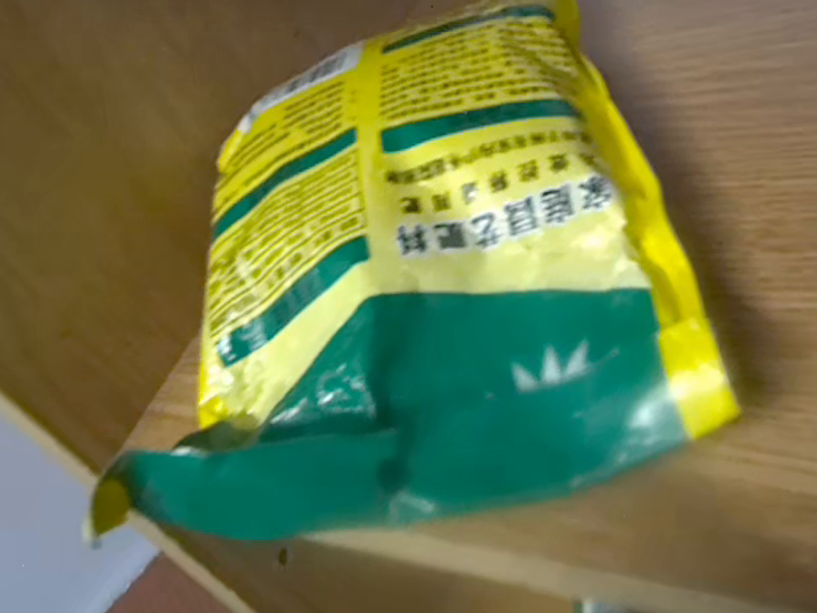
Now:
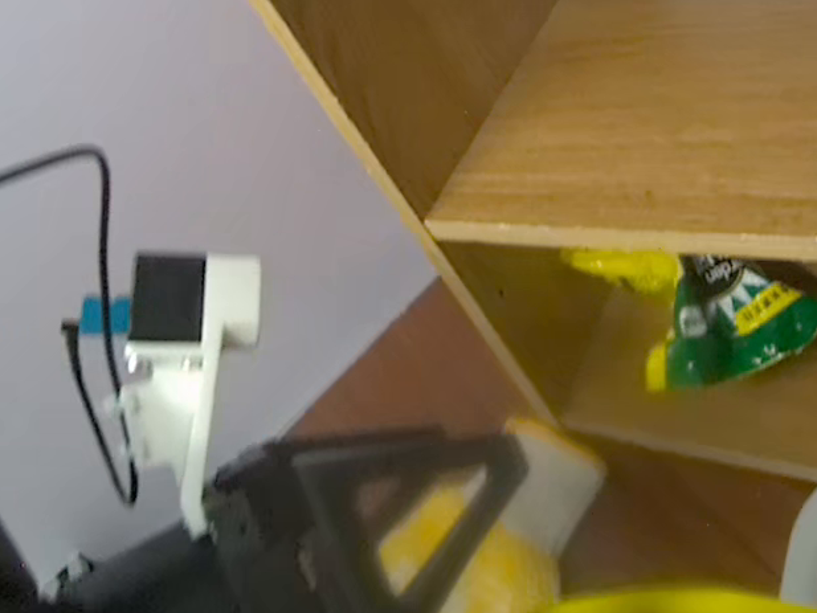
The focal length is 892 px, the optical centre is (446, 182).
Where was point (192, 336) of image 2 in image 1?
moved
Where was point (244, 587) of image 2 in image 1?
out of view
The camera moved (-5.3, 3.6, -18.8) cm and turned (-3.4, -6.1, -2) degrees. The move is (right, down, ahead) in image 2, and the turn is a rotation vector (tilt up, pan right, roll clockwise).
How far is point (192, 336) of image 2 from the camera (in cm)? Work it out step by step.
In image 1: it moved, so can't triangulate
Estimated depth ≈ 30.5 cm
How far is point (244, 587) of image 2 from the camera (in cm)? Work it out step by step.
In image 1: out of view, so can't triangulate
Estimated depth ≈ 27.0 cm
